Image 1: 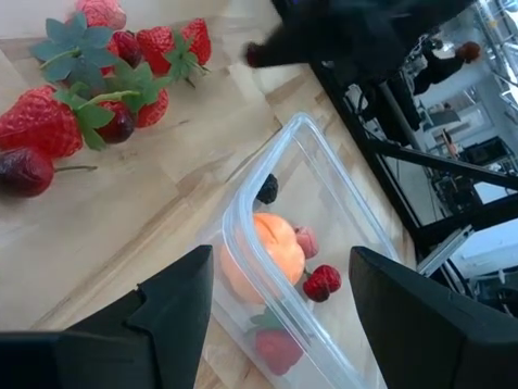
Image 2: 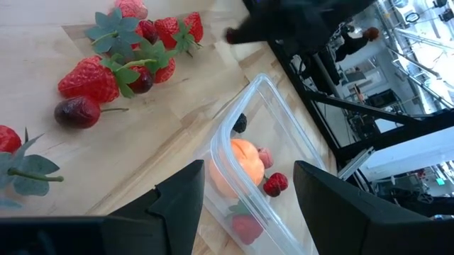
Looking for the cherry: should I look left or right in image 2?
left

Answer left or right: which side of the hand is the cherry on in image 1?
left

